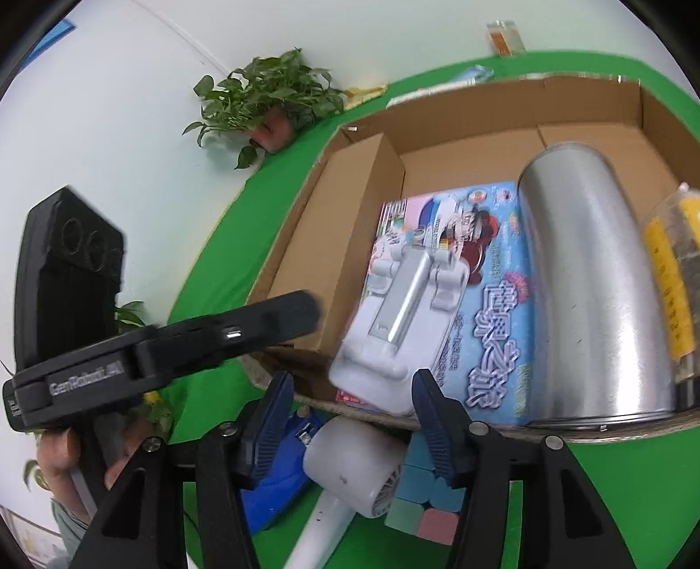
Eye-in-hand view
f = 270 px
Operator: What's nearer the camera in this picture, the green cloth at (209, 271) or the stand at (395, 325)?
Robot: I'd say the stand.
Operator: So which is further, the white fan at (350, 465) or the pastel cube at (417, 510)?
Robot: the white fan
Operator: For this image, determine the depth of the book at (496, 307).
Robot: Depth: 15.1cm.
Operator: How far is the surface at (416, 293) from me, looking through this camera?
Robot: The camera is 17.6cm from the surface at (416, 293).
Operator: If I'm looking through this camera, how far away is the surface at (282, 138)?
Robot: That's 78.2cm.
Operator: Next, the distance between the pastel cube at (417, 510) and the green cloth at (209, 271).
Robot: ~61.8cm
